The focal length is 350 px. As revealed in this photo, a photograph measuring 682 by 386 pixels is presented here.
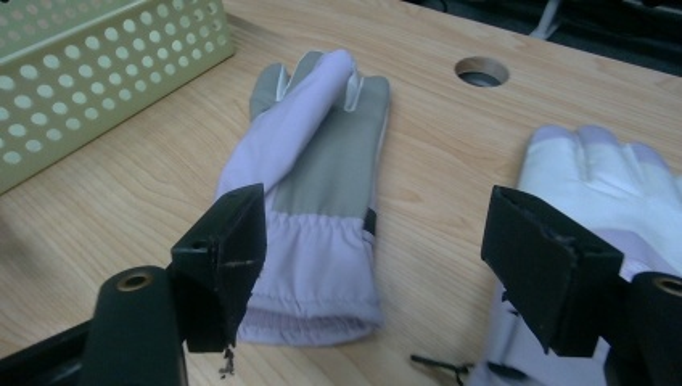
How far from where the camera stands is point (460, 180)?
250mm

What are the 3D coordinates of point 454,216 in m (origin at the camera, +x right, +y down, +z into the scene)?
(0.075, 0.016, 0.232)

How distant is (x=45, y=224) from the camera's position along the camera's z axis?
0.241 m

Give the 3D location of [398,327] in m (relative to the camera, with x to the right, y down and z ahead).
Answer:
(0.031, 0.073, 0.190)

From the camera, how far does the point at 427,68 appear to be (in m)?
0.334

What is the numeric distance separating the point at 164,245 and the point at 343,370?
0.455ft

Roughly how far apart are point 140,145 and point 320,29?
0.224 m

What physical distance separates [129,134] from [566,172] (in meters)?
0.328

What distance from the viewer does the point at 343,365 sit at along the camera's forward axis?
0.180 metres

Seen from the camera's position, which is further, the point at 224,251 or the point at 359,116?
the point at 359,116

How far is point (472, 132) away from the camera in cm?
27.9

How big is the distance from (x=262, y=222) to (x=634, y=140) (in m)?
0.303

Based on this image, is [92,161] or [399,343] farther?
[92,161]

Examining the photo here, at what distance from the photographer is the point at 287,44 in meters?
0.370

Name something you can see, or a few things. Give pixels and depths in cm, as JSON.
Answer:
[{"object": "grey-palmed glove", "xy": [314, 193], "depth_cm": 21.3}]

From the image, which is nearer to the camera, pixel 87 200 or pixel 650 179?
pixel 650 179

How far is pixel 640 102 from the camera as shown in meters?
0.293

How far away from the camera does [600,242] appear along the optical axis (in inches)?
2.72
